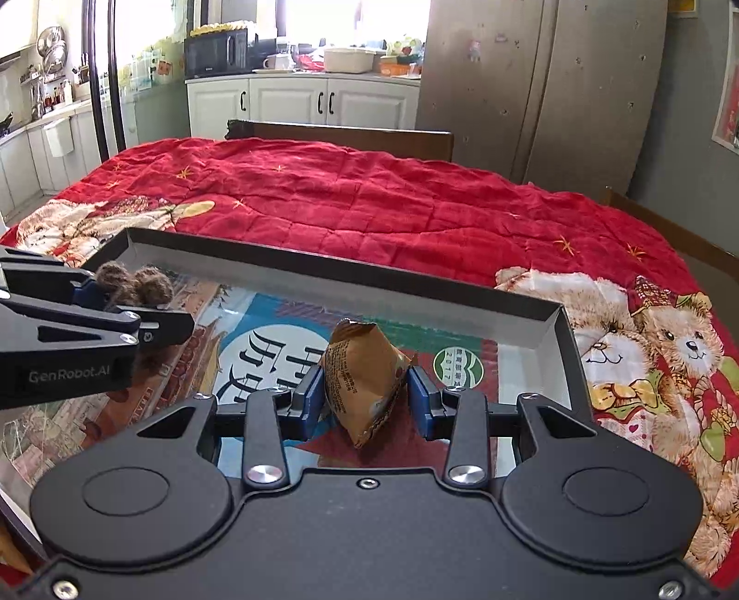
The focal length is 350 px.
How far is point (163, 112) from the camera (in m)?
1.654
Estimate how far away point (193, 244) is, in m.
0.220
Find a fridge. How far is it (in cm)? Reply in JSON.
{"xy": [134, 40], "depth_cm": 118.2}
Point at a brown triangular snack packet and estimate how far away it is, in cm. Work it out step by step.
Pixel: (365, 369)
Endpoints: (338, 420), (380, 330)
Span in the image = sqrt((380 - 338)^2 + (420 - 330)^2) = 99 px
Real span: about 3.8 cm
Distance from the camera = focal length * real span / span in the image = 350 * 3.8 / 99 = 13.4 cm
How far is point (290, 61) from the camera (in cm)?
151.9
